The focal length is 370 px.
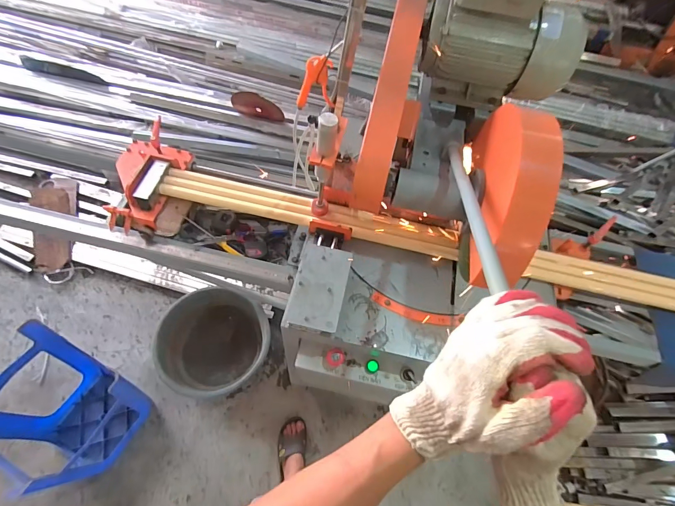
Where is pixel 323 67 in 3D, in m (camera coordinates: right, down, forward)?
(-0.032, -0.422, 0.830)

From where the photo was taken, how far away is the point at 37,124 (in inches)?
75.41

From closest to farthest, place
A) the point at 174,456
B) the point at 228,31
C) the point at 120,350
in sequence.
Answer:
the point at 174,456 → the point at 120,350 → the point at 228,31

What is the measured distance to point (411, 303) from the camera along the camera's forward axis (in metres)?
0.85

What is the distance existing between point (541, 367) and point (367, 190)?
52.8 centimetres

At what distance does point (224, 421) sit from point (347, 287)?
2.834ft

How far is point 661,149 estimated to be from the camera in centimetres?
204.6

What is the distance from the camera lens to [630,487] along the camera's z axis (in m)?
1.32

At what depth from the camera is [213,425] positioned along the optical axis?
52.97 inches

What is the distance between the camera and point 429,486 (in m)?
1.28

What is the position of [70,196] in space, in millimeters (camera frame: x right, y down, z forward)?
(-1312, -277, 1792)

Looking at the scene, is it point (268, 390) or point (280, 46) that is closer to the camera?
point (268, 390)

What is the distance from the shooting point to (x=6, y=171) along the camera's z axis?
1838mm

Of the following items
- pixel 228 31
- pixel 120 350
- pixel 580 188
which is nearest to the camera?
pixel 120 350

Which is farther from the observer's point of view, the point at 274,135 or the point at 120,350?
the point at 274,135

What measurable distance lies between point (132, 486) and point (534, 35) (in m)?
1.70

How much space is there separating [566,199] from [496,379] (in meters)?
1.78

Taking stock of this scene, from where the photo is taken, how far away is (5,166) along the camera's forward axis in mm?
1893

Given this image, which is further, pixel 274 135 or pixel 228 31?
pixel 228 31

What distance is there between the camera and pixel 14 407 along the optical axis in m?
1.33

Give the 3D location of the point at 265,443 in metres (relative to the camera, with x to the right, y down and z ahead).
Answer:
(-0.260, 0.685, 1.313)

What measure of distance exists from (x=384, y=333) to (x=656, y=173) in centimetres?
191.2

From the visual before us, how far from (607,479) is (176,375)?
1.62 m
